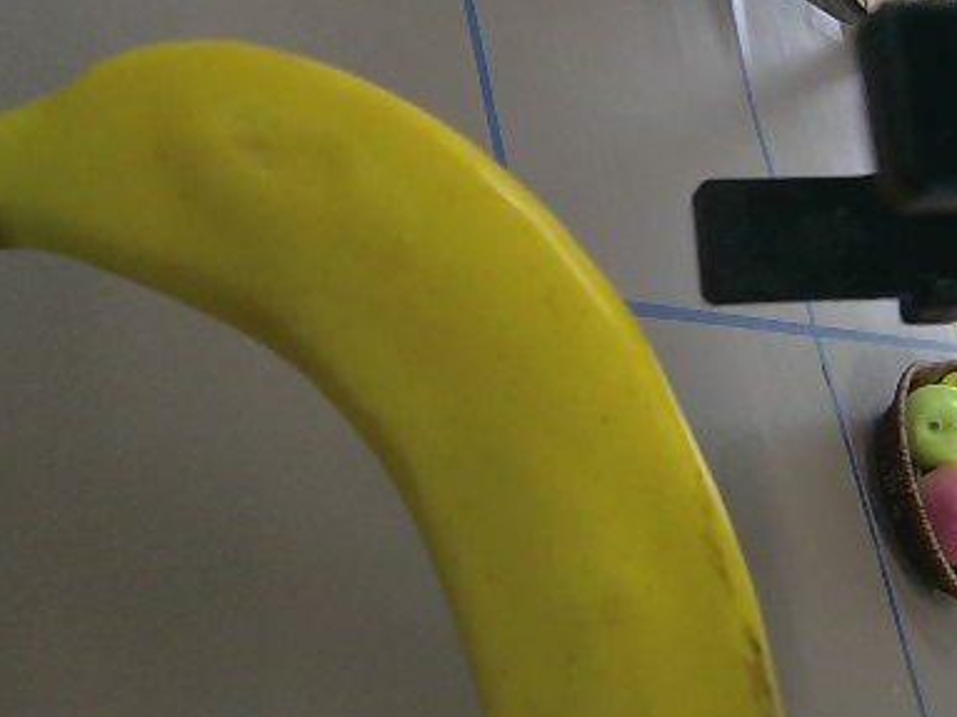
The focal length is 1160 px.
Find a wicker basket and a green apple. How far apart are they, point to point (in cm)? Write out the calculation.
Wicker basket: at (895, 473), depth ≈ 98.2 cm
Green apple: at (940, 415), depth ≈ 101.8 cm
Offset in the image plane ≈ 6.6 cm
Depth offset = 101.8 − 98.2 = 3.6 cm
Distance = √(offset in the image plane² + depth offset²) = √(6.6² + 3.6²) = 7.5 cm
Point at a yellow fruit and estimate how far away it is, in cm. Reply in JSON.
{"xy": [246, 181], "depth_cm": 14.7}
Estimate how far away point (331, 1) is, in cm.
63.1
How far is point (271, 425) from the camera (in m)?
0.502
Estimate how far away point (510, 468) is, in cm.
13.9
